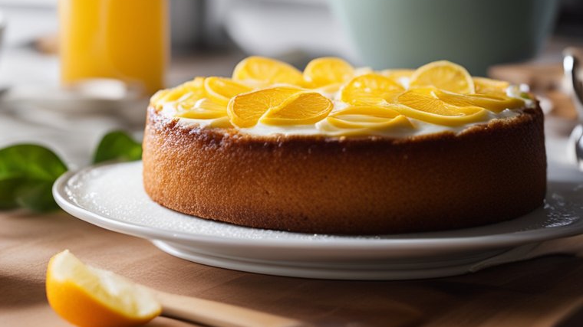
The estimated length of the golden cake crust at (347, 177) is 20.7 cm.
Straight-line distance, the golden cake crust at (347, 177) to the wooden spoon at (288, 326): 10.1 cm.
The scene depth at the golden cake crust at (347, 177) is 86.4 cm.
